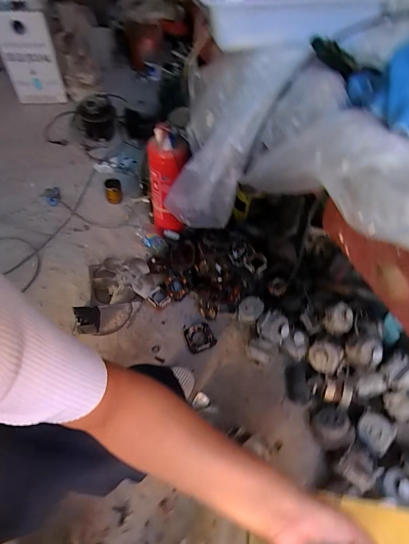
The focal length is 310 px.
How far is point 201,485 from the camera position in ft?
1.004

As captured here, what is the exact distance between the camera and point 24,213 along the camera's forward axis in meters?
1.188

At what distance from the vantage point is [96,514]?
0.691 m

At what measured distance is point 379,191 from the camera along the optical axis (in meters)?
0.369

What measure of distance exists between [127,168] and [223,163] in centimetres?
92.9

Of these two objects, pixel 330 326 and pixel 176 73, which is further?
pixel 176 73

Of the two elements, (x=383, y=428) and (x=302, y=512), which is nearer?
(x=302, y=512)

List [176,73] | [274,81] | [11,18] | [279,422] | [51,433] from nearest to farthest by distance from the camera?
1. [51,433]
2. [274,81]
3. [279,422]
4. [11,18]
5. [176,73]

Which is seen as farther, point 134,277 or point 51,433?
point 134,277

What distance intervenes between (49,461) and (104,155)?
1.319m

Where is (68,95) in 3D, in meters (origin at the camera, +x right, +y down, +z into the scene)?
(-0.727, -0.944, 1.649)

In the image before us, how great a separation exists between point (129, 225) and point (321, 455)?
3.284ft

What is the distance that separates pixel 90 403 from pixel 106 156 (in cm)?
132.7

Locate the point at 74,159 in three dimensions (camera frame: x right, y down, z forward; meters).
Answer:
(-0.612, -0.530, 1.454)

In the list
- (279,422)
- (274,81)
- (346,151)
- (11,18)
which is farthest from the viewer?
(11,18)

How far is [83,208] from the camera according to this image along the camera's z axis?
4.130 feet

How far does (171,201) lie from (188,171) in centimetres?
7.4

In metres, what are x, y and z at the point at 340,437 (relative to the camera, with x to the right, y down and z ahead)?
(0.335, 0.408, 0.759)

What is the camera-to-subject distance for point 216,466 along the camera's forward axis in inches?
12.17

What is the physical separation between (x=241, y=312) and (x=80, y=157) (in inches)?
42.43

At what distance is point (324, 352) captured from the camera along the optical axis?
0.869 m

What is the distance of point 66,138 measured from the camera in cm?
148.1

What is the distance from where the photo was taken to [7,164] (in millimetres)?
1483
